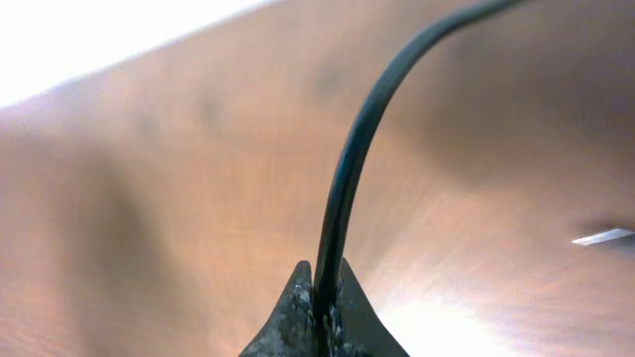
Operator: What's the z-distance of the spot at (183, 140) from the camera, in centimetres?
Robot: Approximately 24.7 centimetres.
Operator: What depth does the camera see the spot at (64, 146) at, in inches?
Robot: 12.2 inches from the camera.
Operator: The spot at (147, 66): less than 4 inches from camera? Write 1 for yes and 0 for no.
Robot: 0
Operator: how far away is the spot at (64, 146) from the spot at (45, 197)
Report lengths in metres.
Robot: I get 0.058 metres.
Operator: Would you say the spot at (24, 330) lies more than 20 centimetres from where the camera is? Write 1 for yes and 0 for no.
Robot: 1
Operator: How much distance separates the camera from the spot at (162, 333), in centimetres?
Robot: Looks like 24.4 centimetres.
